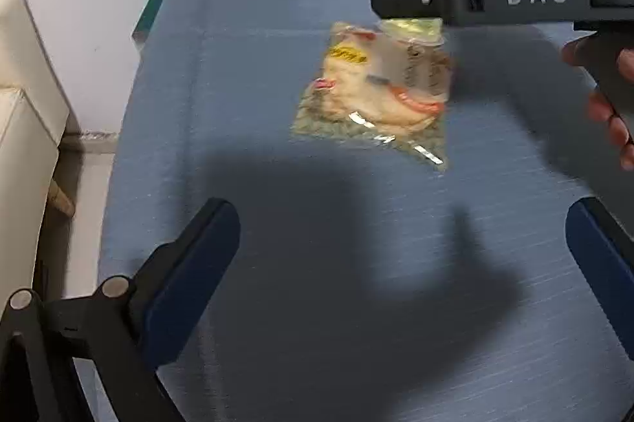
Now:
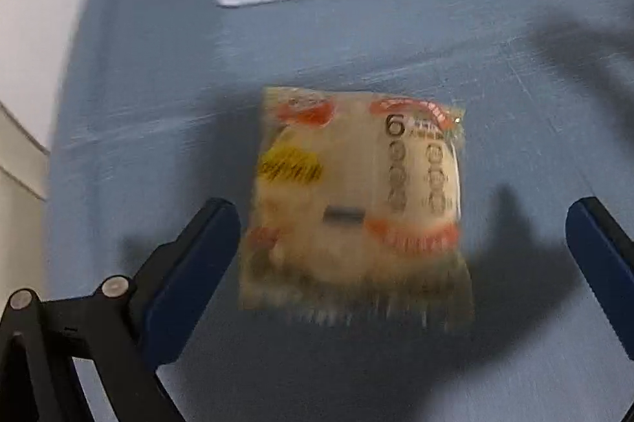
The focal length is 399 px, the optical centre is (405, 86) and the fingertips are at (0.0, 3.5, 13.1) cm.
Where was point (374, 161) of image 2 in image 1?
[399, 63]
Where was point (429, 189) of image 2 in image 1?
[430, 82]
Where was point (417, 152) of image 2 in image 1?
[425, 65]
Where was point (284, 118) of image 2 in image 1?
[347, 33]
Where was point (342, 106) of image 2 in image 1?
[383, 35]
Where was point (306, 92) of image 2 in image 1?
[362, 28]
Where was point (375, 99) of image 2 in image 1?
[405, 37]
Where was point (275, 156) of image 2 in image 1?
[340, 48]
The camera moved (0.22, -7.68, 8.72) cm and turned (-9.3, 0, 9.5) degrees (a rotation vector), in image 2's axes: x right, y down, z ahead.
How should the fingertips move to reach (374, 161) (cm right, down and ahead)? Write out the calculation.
Same point in image 1: (399, 63)
Lens distortion: small
With the camera's turn undone = (399, 63) rotated by (9.3, 0, -9.5) degrees = (390, -2)
Parallax in y = -2 − 161 = -163 px
Pixels from centre = -2 − 86 = -88 px
Depth = (focal length × move down − pixels from centre × move ahead) / parallax = (399 × (-7.68) − (-88) × 8.72) / (-163) = (-3064.32 − (-767.36)) / (-163) = -2296.96 / (-163) = 14.1 cm
Right of the camera = (x − centre x) × depth / focal length = (374 − 405) × 14.1 / 399 = -1.1 cm
Down from the camera = (y − centre y) × depth / focal length = (161 − 86) × 14.1 / 399 = 2.7 cm
From the fingertips = (right, down, depth) − fingertips = (-1.1, 2.7, 14.1) − (0.0, 3.5, 13.1) = (-1.1, -0.8, 1.0) cm
Between the fingers? maybe
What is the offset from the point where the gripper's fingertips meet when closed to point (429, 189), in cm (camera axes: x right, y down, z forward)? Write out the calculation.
Same point in image 1: (430, 82)
Lens distortion: small
With the camera's turn undone = (430, 82) rotated by (9.3, 0, -9.5) degrees = (424, 13)
Parallax in y = 13 − 189 = -176 px
Pixels from centre = 13 − 86 = -73 px
Depth = (focal length × move down − pixels from centre × move ahead) / parallax = (399 × (-7.68) − (-73) × 8.72) / (-176) = (-3064.32 − (-636.56)) / (-176) = -2427.76 / (-176) = 13.8 cm
Right of the camera = (x − centre x) × depth / focal length = (429 − 405) × 13.8 / 399 = 0.8 cm
Down from the camera = (y − centre y) × depth / focal length = (189 − 86) × 13.8 / 399 = 3.6 cm
From the fingertips = (right, down, depth) − fingertips = (0.8, 3.6, 13.8) − (0.0, 3.5, 13.1) = (0.8, 0.1, 0.7) cm
Between the fingers? maybe
